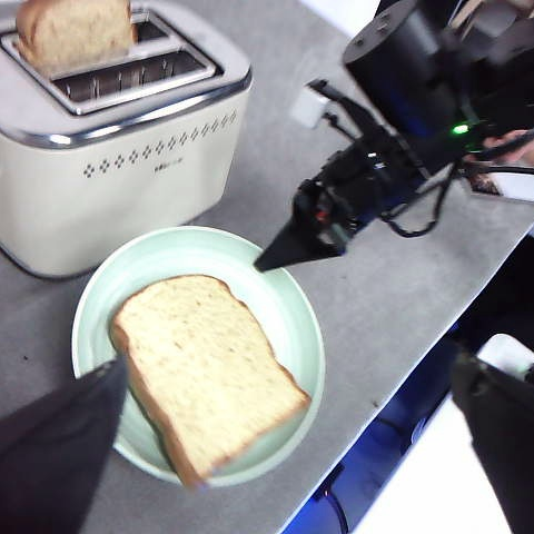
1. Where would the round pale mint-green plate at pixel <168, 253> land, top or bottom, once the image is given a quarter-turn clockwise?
Top.
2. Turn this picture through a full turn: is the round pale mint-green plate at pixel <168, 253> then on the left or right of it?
Left.
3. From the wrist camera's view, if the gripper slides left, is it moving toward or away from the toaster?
Toward.
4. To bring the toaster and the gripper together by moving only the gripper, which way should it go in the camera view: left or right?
Left.
